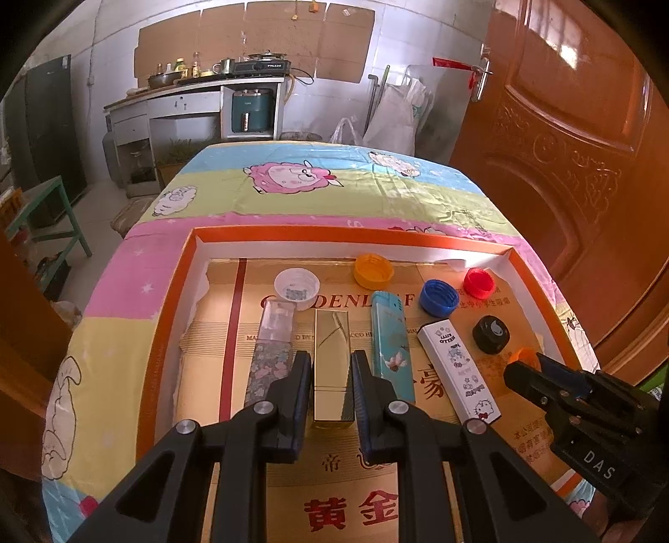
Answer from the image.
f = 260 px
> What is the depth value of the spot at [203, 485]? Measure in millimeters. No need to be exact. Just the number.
52
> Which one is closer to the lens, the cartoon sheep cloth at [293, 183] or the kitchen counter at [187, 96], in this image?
cartoon sheep cloth
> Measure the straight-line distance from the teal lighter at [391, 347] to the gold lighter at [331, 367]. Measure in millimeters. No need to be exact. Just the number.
42
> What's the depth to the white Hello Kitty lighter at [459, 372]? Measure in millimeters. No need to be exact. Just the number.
136
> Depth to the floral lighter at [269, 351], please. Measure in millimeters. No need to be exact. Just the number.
123
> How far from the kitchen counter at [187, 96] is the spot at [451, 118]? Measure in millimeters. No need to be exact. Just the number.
1484
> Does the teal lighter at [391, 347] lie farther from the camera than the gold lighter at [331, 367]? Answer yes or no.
yes
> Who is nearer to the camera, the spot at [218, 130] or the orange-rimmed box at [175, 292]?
orange-rimmed box at [175, 292]
